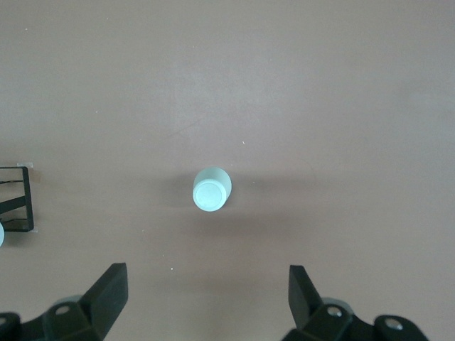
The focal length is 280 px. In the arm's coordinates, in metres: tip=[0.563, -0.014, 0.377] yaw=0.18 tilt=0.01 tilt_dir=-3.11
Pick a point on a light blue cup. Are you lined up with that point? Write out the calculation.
Light blue cup: pixel (212, 186)
Where the gripper would land: (223, 187)
Offset right in the image: about -0.019 m
Offset up in the image: about 0.002 m
Image right, in the arm's axes = (cos(yaw), sin(yaw)) = (cos(0.18), sin(0.18)) = (0.984, 0.179)
Image up, in the arm's axes = (-sin(yaw), cos(yaw)) = (-0.179, 0.984)
Move = offset right * image right + offset up * image up = -0.019 * (0.984, 0.179) + 0.002 * (-0.179, 0.984) = (-0.019, -0.001) m
New position = tip + move = (0.563, -0.014) + (-0.019, -0.001) = (0.544, -0.015) m
Length of the move = sqrt((-0.019)^2 + (-0.001)^2) = 0.019 m
Lined up (within 0.02 m)? 0.019 < 0.02, so yes
